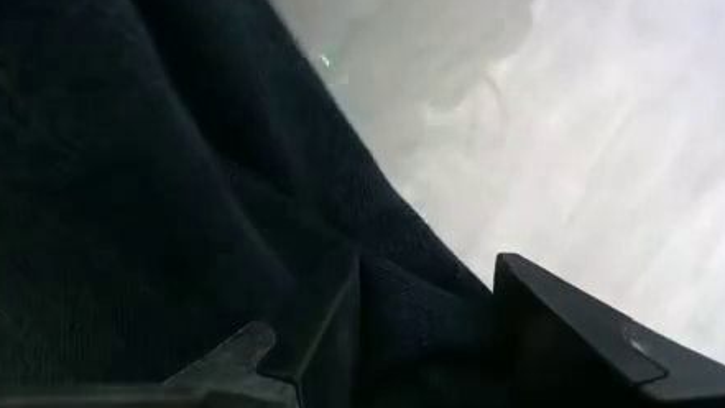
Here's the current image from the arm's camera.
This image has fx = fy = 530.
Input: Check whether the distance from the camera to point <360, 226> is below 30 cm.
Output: yes
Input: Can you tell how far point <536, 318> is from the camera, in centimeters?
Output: approximately 8 cm
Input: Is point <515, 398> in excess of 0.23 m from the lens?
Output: no
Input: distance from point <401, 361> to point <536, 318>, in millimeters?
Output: approximately 27 mm
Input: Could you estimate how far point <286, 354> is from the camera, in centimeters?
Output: approximately 7 cm
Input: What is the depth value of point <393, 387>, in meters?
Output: approximately 0.10 m
